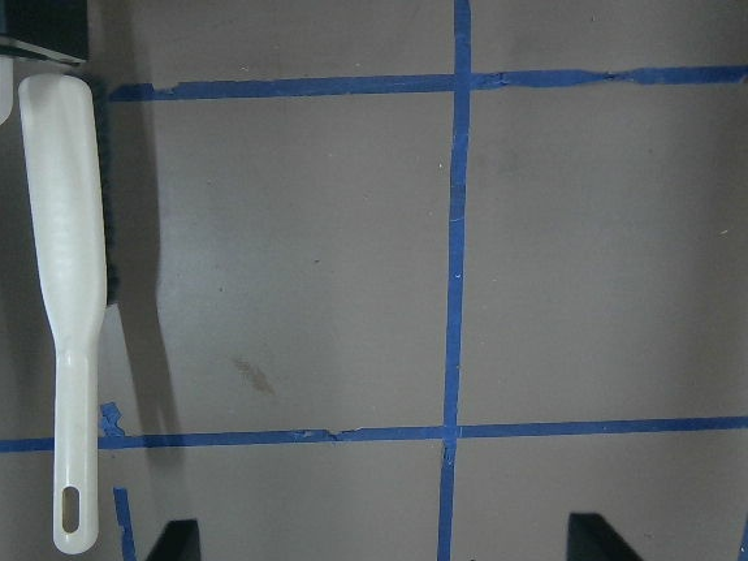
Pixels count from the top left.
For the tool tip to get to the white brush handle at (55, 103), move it 16cm to the left, 15cm up and 18cm forward.
